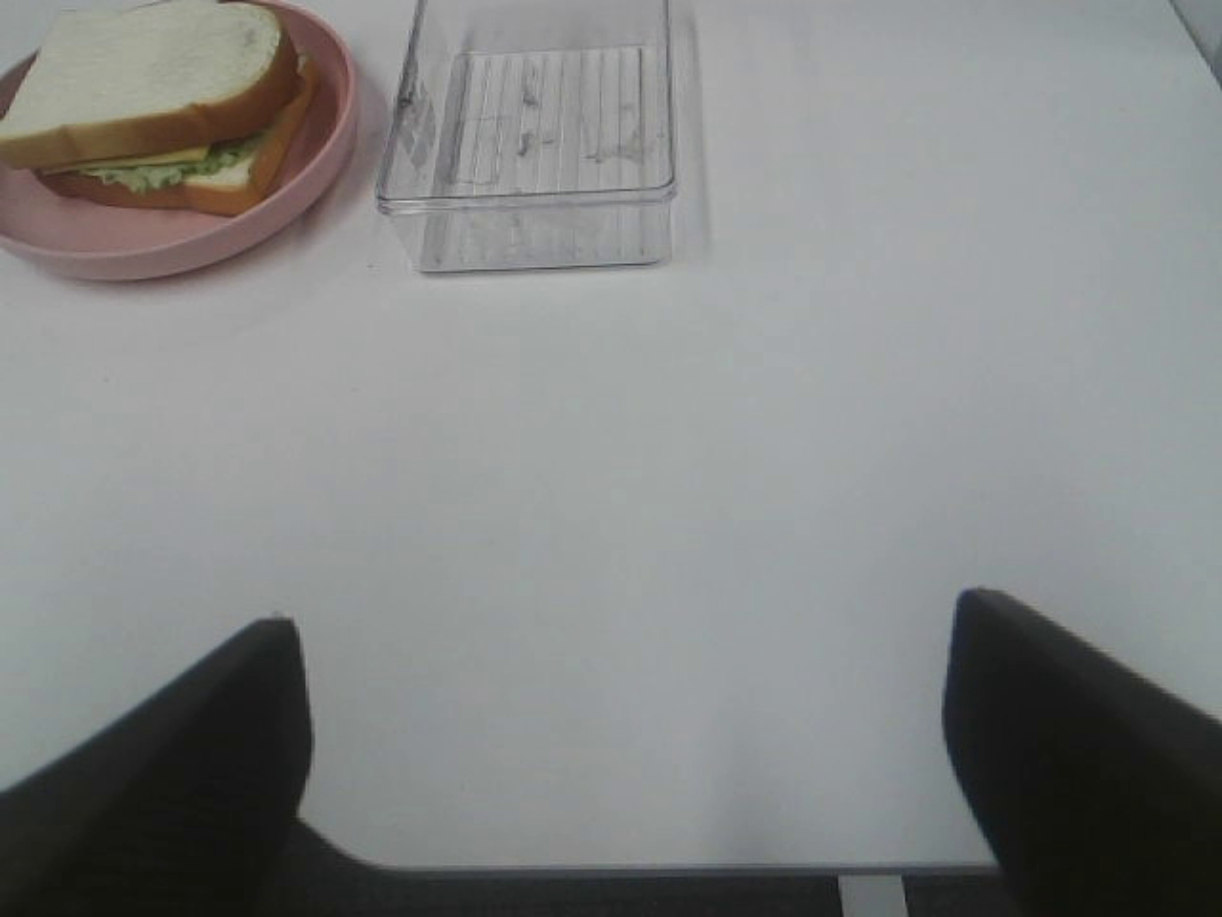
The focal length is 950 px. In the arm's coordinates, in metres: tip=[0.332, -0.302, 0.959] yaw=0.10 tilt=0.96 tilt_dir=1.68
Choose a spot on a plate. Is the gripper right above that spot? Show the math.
Plate: pixel (69, 237)
Spot straight below the gripper: (602, 912)
Offset right in the picture ≈ -0.256 m
Offset up in the picture ≈ 0.298 m
Picture right, in the arm's axes = (cos(yaw), sin(yaw)) = (cos(0.10), sin(0.10)) = (0.995, 0.100)
Picture up, in the arm's axes = (-sin(yaw), cos(yaw)) = (-0.100, 0.995)
Move = offset right × picture right + offset up × picture up = -0.256 × (0.995, 0.100) + 0.298 × (-0.100, 0.995) = (-0.285, 0.271) m
New position = tip + move = (0.332, -0.302) + (-0.285, 0.271) = (0.047, -0.031) m
Length of the move = √((-0.285)² + 0.271²) = 0.393 m
Lined up (within 0.02 m)? 0.393 ≥ 0.02, so no
